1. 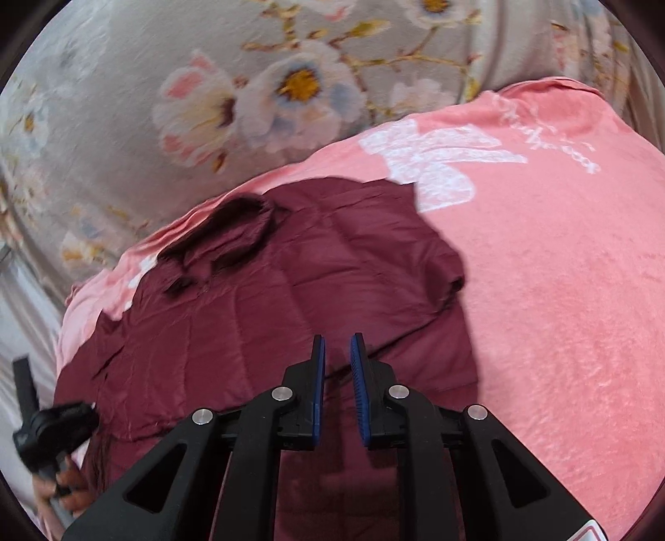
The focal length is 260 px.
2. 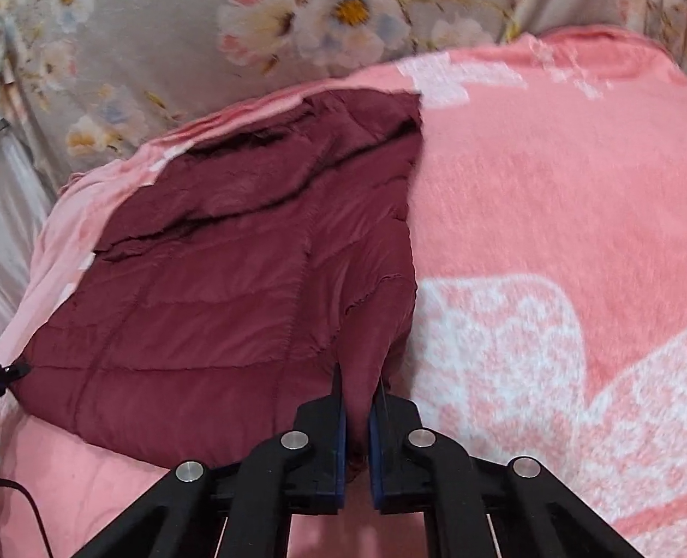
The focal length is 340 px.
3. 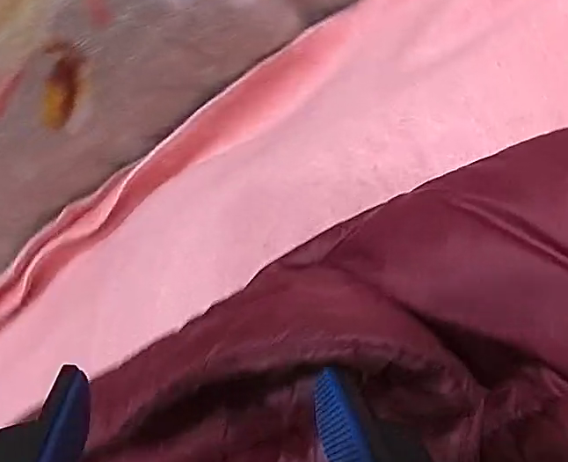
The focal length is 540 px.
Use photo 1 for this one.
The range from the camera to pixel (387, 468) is 0.097 meters.
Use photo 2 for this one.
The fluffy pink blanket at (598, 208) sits 0.196 meters from the camera.
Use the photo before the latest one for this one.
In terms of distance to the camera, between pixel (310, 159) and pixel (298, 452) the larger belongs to pixel (310, 159).
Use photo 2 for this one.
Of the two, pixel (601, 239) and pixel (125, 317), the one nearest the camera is pixel (601, 239).
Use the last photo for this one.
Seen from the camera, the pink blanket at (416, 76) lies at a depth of 0.215 meters.
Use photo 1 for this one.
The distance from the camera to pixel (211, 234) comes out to 0.345 meters.
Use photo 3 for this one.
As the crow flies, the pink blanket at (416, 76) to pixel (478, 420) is 0.147 meters.
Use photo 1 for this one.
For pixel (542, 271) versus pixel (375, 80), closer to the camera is pixel (542, 271).
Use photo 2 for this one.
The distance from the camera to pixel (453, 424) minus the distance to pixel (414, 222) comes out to -0.106 meters.
